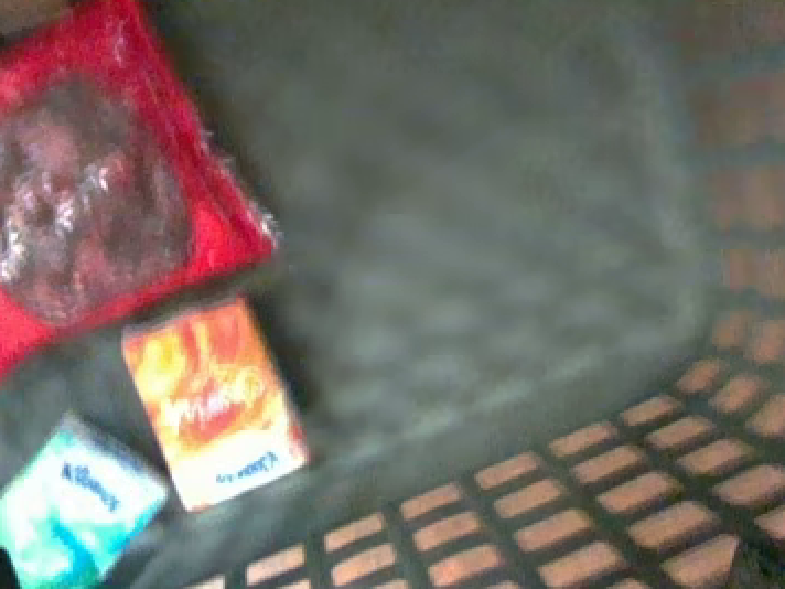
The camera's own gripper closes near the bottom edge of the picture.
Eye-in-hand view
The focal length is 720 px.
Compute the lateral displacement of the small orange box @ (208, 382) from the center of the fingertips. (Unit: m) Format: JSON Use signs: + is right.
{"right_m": -0.069}
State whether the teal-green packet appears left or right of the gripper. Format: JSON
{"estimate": "left"}
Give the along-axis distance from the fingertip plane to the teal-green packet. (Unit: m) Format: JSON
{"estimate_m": 0.153}
